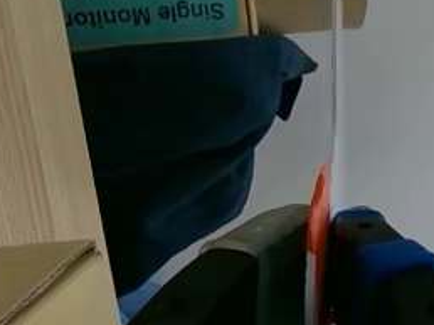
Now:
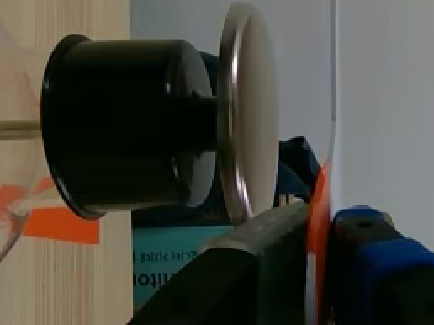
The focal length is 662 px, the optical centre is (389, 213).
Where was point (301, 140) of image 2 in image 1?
out of view
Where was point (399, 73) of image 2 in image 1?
out of view
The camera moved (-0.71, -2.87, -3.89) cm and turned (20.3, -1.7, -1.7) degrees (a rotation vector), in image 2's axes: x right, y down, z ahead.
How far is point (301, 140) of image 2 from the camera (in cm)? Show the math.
In image 1: out of view, so can't triangulate
Depth ≈ 72.5 cm
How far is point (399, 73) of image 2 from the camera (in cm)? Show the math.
In image 1: out of view, so can't triangulate
Depth ≈ 96.9 cm
